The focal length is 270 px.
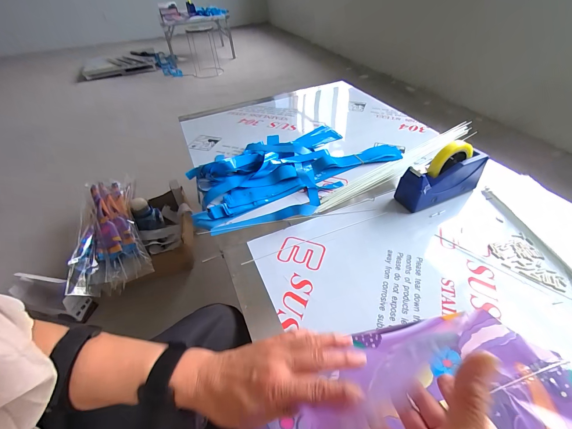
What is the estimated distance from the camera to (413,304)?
480mm

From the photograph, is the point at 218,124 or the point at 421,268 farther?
the point at 218,124

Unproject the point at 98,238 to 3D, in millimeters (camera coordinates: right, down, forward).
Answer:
(-697, 90, 1008)

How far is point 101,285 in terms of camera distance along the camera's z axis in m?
0.852

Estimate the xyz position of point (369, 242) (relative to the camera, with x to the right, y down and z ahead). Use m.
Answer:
(0.180, 0.061, 0.583)

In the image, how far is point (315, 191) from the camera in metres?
0.720

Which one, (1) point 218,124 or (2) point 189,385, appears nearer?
(2) point 189,385

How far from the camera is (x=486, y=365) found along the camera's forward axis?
0.513 feet

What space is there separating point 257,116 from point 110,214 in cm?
71.0

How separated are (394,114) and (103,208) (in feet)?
4.034

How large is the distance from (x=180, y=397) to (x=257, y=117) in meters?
1.038

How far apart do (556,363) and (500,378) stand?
86mm

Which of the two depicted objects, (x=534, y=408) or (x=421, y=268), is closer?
(x=534, y=408)

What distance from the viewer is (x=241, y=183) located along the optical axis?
0.741m

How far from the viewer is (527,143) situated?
1.759 meters

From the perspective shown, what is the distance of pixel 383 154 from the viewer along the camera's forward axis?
0.809m

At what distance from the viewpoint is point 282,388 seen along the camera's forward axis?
236mm

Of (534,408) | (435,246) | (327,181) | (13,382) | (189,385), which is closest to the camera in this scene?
(13,382)

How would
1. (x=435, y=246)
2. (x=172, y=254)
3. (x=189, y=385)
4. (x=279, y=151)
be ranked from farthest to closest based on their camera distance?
(x=172, y=254) → (x=279, y=151) → (x=435, y=246) → (x=189, y=385)

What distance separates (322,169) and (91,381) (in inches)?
25.81

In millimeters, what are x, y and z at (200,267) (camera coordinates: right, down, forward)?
(-358, 224, 1133)

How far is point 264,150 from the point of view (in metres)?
0.836

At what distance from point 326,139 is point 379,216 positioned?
0.384m
